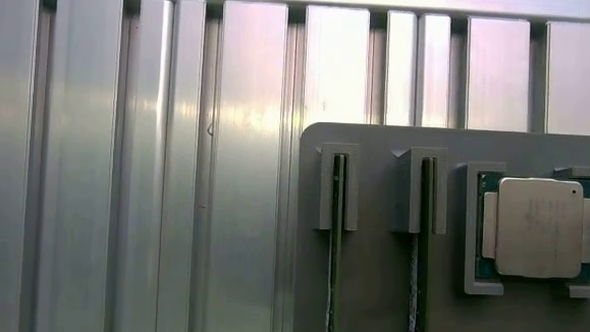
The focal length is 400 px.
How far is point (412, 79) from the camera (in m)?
0.20
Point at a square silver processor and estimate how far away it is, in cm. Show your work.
Pixel: (538, 212)
Edges: (533, 277), (537, 178)
Apparent size = √((537 − 533)² + (277 − 178)²) = 99 px
True size ≈ 4.3 cm
Distance from the camera = focal length × true size / apparent size = 400 × 4.3 / 99 = 17.4 cm
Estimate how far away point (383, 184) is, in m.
0.18
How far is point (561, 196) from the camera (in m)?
0.17
